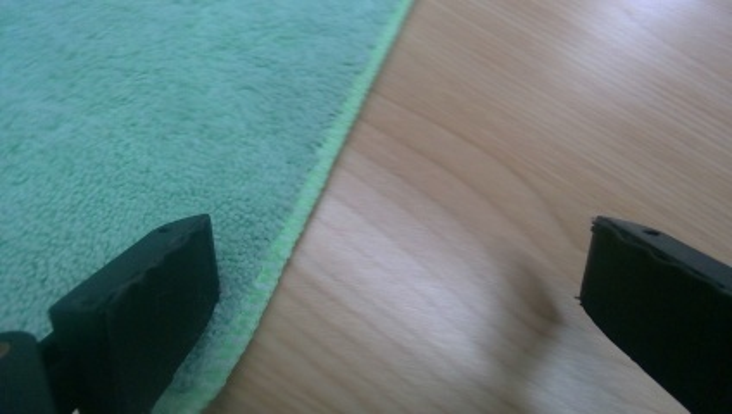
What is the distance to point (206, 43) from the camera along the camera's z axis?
0.13 m

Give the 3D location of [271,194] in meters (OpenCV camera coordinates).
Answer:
(-0.027, -0.004, 0.109)

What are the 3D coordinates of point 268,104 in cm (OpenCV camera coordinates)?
(-3.1, -3.3, 12.0)

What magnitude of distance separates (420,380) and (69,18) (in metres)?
0.16

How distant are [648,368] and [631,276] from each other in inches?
0.67

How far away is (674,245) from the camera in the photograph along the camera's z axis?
0.226 feet

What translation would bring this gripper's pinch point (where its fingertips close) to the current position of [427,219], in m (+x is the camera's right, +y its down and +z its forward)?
(0.009, -0.003, -0.002)

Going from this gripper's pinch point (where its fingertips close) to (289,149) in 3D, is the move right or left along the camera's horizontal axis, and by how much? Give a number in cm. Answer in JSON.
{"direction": "left", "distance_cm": 3.2}

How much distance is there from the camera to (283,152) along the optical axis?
11.4 cm

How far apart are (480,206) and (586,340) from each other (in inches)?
1.81

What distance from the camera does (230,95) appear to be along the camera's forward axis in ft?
0.39

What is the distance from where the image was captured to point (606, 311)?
7.8 centimetres

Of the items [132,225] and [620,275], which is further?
[132,225]

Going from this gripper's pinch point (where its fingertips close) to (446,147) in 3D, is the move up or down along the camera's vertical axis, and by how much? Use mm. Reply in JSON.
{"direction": "up", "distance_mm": 25}

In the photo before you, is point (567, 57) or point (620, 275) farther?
point (567, 57)

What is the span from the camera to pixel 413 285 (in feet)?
0.34

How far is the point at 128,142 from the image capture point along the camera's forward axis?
0.11 m

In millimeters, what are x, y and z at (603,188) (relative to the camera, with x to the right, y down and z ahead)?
(76, -6, 120)

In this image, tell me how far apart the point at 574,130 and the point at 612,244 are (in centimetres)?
6.5

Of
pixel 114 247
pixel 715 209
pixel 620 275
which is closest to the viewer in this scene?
pixel 620 275

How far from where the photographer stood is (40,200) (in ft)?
0.33

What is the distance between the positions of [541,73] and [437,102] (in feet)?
0.14

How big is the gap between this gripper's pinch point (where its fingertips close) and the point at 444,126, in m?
0.04

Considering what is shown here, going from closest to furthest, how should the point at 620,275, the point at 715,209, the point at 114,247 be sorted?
the point at 620,275, the point at 114,247, the point at 715,209

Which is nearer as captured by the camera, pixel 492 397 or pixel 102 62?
pixel 492 397

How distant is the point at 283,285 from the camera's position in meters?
0.10
